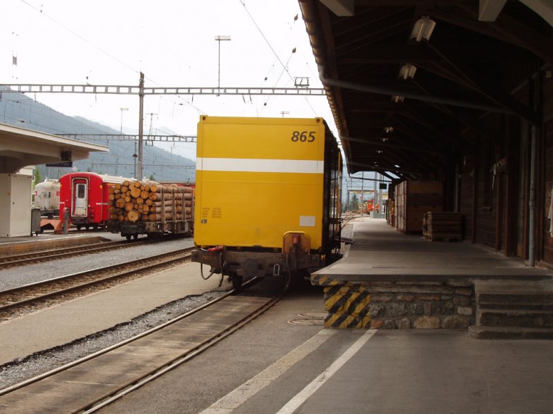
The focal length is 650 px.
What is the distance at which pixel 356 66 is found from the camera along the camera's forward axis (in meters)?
12.5

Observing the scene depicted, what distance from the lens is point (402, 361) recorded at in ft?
21.2

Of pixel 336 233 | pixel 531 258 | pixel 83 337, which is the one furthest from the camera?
pixel 336 233

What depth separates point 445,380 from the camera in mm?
5727

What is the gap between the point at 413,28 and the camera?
9711mm

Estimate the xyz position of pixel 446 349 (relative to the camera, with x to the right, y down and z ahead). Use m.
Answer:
(1.85, 1.55, 7.03)

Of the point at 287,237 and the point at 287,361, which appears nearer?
the point at 287,361

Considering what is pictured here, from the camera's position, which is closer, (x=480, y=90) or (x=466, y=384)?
(x=466, y=384)

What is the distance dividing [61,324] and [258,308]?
320 centimetres

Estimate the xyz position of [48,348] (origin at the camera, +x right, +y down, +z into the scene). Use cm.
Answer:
(-269, 168, 762)

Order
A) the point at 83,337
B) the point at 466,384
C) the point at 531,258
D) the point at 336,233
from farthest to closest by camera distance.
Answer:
the point at 336,233, the point at 531,258, the point at 83,337, the point at 466,384

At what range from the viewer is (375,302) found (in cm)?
841

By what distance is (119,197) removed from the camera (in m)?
27.8

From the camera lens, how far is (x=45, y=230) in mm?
35688

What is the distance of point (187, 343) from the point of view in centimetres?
807

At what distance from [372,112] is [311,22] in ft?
30.4

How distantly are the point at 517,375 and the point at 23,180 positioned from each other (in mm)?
24120

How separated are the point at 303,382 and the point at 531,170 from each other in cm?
676

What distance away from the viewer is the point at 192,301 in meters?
11.6

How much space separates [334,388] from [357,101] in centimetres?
1143

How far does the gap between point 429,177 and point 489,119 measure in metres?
12.3

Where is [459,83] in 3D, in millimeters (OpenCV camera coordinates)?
(3169, -2150, 11195)

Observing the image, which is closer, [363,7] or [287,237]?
[363,7]
